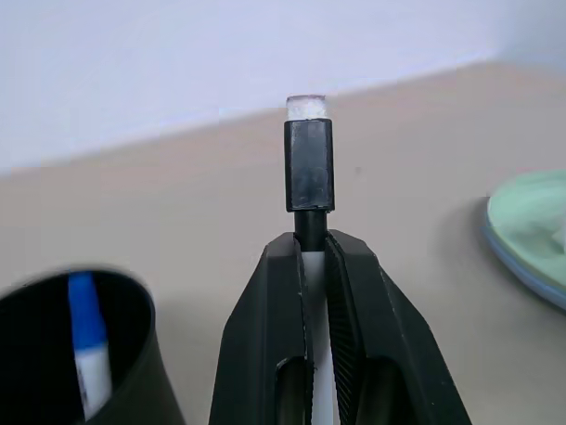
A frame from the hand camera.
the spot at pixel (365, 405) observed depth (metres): 0.064
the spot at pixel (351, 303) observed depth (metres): 0.067
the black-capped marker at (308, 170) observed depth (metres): 0.099
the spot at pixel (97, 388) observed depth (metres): 0.157
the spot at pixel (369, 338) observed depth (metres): 0.061
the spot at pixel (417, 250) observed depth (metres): 0.287
